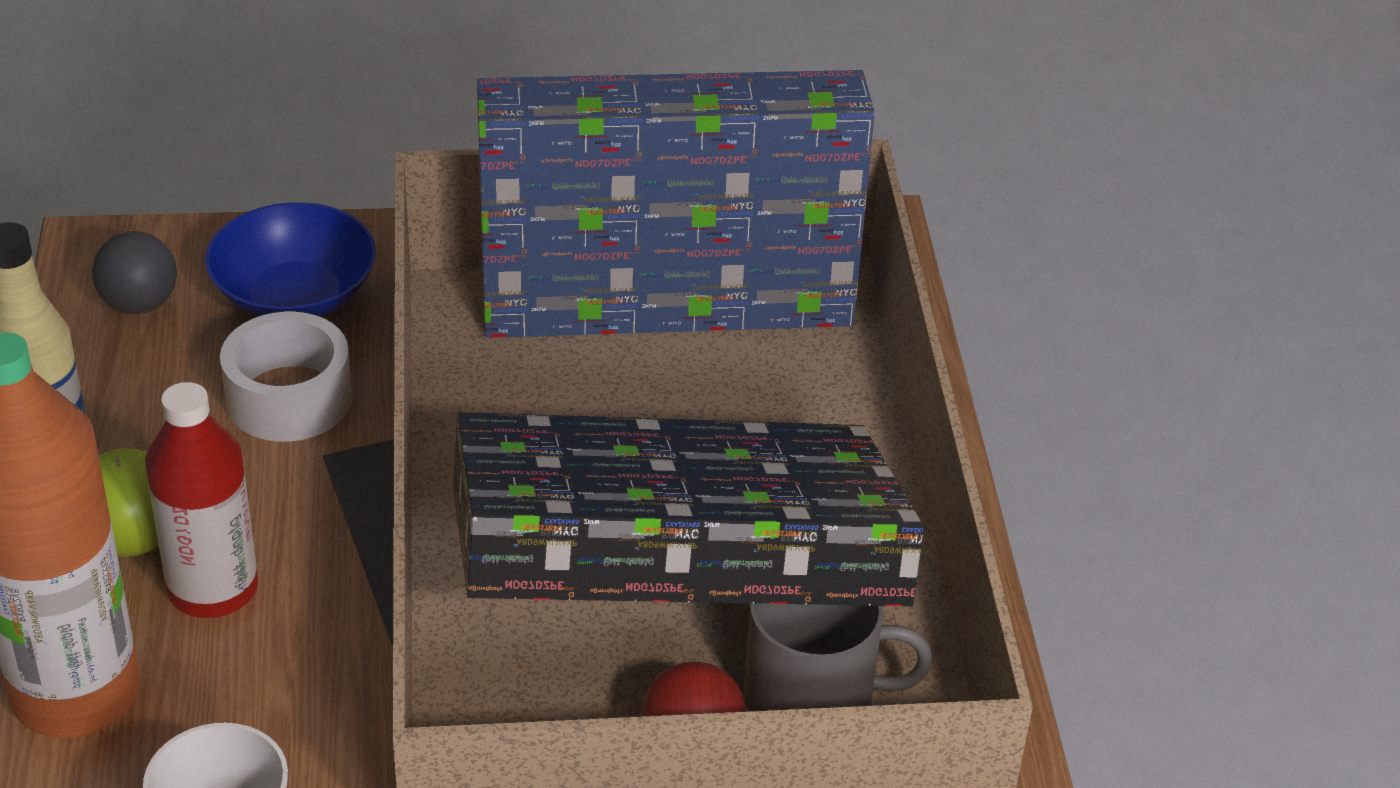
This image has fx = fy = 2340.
* **the bottle at (200, 508) depth (from camera) (cm):** 159
* **real distance the box at (680, 511) to the bottle at (200, 508) (cm):** 34
* **the spot at pixel (585, 335) distance to camera (cm):** 190
* **the box at (680, 511)/the spot at pixel (970, 74) farther from lens:** spot at pixel (970, 74)
* **dist the spot at pixel (435, 212) to the spot at pixel (970, 74) (cm):** 168
* **3D dist the spot at pixel (585, 335) to the spot at pixel (430, 59) (cm):** 161
* **the spot at pixel (855, 419) to the spot at pixel (710, 553) depth separation (cm):** 33
* **far object the spot at pixel (1186, 476) vs the spot at pixel (430, 59):** spot at pixel (430, 59)
